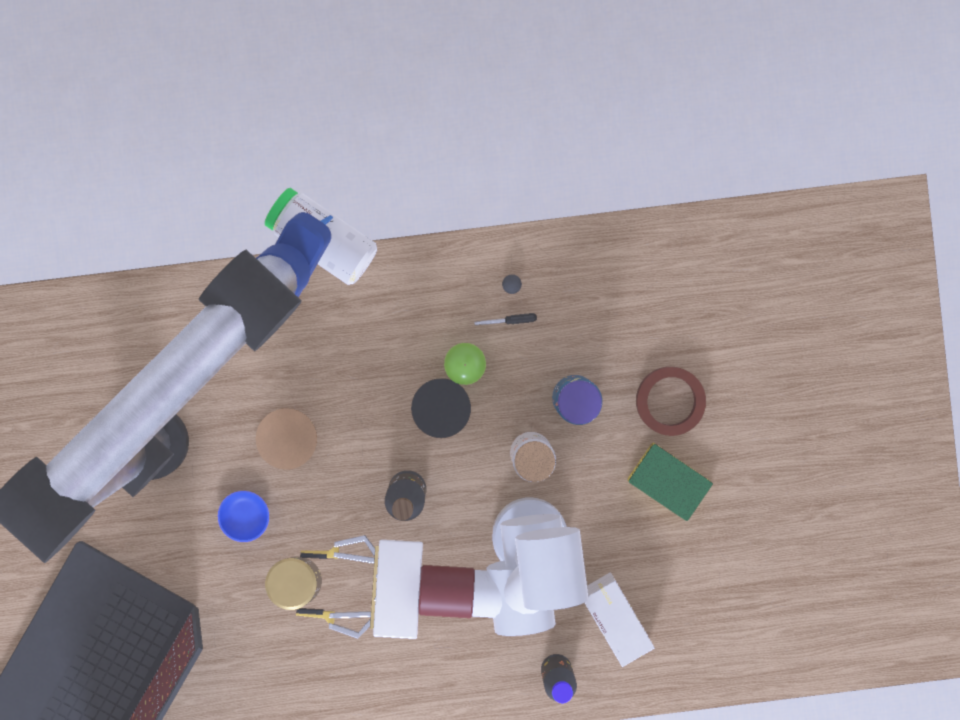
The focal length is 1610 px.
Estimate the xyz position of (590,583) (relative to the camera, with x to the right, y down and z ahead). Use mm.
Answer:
(175, 353, 2548)

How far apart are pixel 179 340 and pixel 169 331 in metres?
0.56

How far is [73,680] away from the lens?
2.53 m

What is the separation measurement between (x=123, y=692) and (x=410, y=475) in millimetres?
573

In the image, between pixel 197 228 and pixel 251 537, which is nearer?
pixel 251 537

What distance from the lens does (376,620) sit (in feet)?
7.75

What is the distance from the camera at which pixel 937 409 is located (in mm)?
2543

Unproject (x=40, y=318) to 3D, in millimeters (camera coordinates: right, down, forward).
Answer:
(-686, -65, 2516)

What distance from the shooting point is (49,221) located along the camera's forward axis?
343.2cm

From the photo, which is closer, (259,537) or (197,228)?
(259,537)

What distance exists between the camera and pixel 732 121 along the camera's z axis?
344.2cm

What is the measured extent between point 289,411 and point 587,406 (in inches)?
18.55

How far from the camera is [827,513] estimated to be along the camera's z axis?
2548 millimetres

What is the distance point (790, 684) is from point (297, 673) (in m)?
0.78

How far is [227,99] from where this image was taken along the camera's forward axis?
342.4cm

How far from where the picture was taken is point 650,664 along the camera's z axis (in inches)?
100.63
